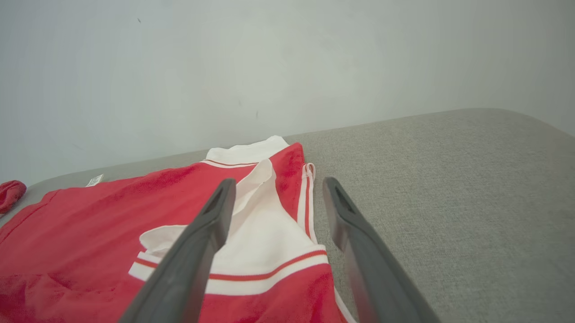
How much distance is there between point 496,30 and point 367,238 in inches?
20.06

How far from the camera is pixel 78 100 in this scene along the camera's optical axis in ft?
1.745

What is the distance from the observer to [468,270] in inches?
5.30

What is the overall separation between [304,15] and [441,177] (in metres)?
0.349

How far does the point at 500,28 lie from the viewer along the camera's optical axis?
359mm

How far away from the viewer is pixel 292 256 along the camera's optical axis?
145 millimetres

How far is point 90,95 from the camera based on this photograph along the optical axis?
52.1 centimetres

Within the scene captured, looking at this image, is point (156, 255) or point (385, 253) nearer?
point (385, 253)

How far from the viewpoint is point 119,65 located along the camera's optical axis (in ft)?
1.555

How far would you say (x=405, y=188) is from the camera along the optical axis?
0.667ft

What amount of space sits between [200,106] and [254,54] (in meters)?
0.174

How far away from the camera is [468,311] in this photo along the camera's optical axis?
0.118m

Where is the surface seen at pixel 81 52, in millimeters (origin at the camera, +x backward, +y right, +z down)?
(-465, -452, -239)

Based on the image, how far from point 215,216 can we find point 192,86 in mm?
476

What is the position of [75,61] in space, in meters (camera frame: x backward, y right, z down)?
(-0.477, -0.477, -0.226)

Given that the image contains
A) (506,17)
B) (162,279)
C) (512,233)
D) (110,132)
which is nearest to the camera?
(162,279)

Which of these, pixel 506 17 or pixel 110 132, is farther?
pixel 110 132

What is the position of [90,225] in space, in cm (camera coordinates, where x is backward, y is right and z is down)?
(-24.4, -22.2, 7.4)

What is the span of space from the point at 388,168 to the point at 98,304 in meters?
0.275

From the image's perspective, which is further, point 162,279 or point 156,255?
point 156,255

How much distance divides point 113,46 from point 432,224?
62.7cm

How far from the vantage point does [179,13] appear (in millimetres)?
407

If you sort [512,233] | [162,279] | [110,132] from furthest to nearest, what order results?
1. [110,132]
2. [512,233]
3. [162,279]
